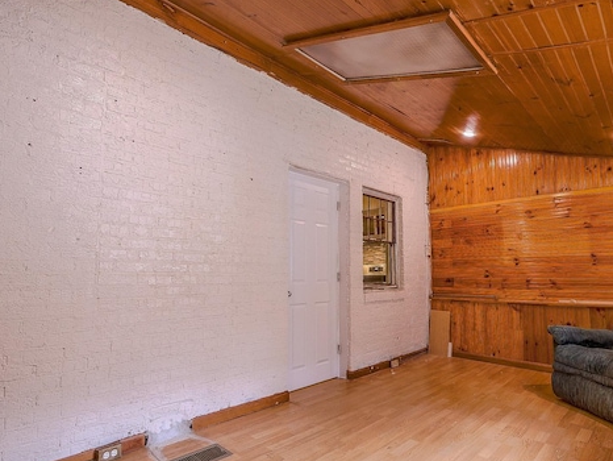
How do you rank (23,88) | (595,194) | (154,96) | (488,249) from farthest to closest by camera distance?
1. (488,249)
2. (595,194)
3. (154,96)
4. (23,88)

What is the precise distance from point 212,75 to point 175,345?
2125mm

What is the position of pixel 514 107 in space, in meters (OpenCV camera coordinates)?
(1.88, -1.10, 3.50)

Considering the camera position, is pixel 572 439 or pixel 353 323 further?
pixel 353 323

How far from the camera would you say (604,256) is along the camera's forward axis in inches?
163

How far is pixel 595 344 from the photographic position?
3.38 m

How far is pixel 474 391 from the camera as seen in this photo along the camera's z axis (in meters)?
3.62

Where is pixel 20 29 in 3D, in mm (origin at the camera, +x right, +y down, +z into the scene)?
(-1604, -1120, 2377)

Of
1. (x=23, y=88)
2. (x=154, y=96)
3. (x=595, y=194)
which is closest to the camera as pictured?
(x=23, y=88)

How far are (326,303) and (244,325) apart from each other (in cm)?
124

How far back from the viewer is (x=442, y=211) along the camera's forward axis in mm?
5575

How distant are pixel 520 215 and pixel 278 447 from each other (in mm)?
4029

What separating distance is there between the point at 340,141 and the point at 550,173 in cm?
262

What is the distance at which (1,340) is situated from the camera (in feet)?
7.00

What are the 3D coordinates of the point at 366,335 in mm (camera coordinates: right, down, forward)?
(709, 1233, 4469)

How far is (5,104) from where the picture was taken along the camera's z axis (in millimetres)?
2283

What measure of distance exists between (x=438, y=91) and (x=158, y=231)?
270 cm

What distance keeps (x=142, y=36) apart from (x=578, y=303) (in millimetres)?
4922

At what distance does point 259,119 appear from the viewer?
358 cm

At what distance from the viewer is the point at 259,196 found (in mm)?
3494

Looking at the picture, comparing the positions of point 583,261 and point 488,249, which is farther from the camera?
point 488,249

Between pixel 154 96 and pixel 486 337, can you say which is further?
pixel 486 337

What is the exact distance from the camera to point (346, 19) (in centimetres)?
272
